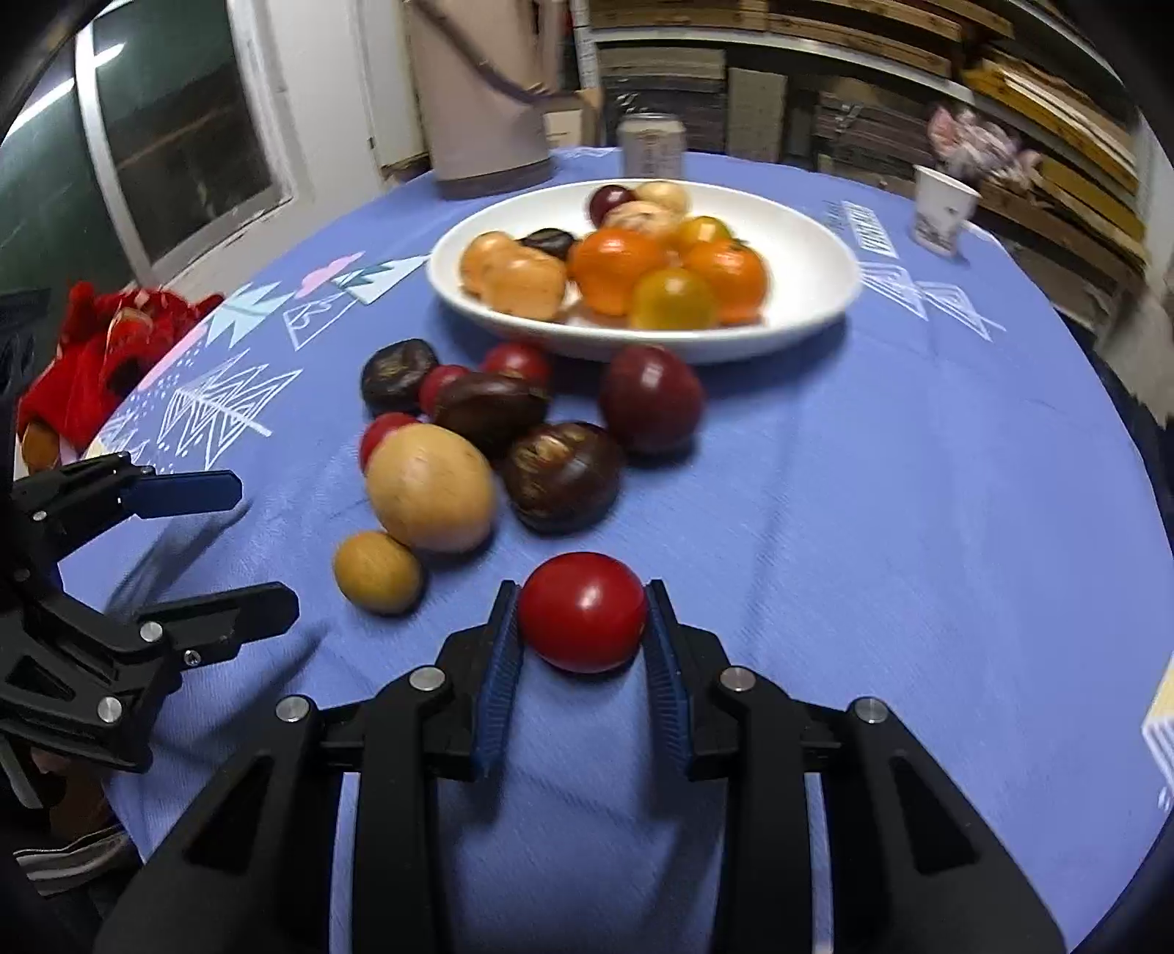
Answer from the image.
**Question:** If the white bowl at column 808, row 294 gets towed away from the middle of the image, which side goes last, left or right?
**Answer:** left

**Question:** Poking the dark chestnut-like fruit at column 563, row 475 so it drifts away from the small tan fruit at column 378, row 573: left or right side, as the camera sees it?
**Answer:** left

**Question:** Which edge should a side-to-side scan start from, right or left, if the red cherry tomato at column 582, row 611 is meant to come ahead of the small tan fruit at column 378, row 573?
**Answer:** right

